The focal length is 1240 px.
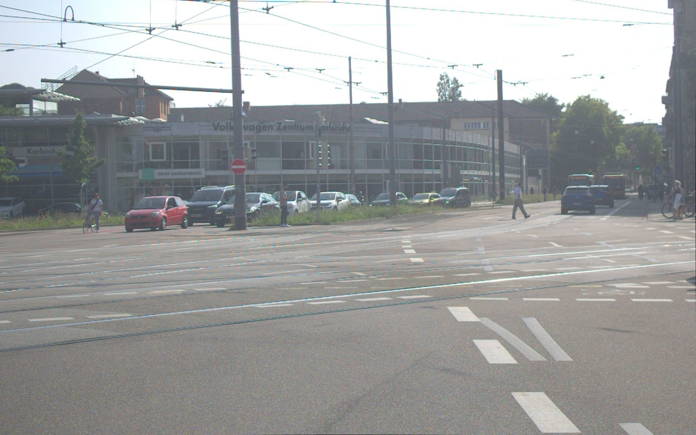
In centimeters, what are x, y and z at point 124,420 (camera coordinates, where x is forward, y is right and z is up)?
(831, -148, -138)

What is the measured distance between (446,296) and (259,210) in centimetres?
3747

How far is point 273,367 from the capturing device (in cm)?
1083

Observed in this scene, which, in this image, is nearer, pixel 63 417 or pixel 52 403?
pixel 63 417

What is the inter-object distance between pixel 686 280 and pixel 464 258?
7074 millimetres

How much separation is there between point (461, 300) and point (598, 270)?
5.80 m

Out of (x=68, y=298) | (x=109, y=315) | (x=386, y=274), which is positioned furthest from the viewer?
(x=386, y=274)

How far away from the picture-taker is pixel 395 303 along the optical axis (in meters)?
15.8

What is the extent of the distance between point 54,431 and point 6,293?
11.2 meters

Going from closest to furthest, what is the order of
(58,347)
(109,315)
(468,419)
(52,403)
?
1. (468,419)
2. (52,403)
3. (58,347)
4. (109,315)

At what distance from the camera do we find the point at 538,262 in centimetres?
2377

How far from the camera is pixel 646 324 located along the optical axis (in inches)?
535

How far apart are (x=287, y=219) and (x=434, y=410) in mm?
43584

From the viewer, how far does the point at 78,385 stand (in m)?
9.76

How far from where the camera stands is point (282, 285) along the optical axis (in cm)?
1930

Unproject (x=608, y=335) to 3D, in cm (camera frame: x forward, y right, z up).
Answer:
(1278, 270, -125)

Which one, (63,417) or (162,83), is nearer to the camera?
(63,417)

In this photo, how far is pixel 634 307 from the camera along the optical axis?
1536 centimetres

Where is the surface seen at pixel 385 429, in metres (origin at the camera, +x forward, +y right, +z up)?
(8.16, 0.26, -1.41)

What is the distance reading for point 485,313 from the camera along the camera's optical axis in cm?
1471

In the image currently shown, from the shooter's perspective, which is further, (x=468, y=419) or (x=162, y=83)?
(x=162, y=83)

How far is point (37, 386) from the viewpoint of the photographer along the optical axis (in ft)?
31.8

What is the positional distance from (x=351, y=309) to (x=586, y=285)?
444 centimetres
